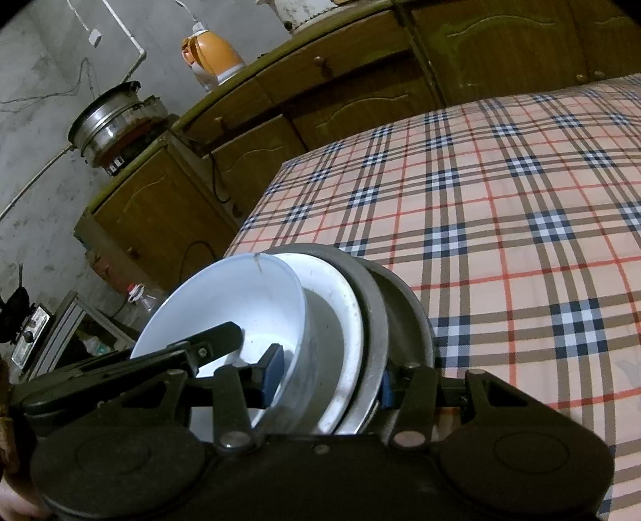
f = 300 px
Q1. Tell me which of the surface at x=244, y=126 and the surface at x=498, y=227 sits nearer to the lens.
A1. the surface at x=498, y=227

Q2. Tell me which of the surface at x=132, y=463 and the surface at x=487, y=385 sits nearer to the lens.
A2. the surface at x=132, y=463

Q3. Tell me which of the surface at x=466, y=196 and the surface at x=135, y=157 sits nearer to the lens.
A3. the surface at x=466, y=196

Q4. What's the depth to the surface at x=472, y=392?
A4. around 71mm

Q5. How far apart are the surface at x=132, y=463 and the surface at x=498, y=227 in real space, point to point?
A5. around 280mm

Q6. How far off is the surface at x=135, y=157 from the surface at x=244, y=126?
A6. around 445mm

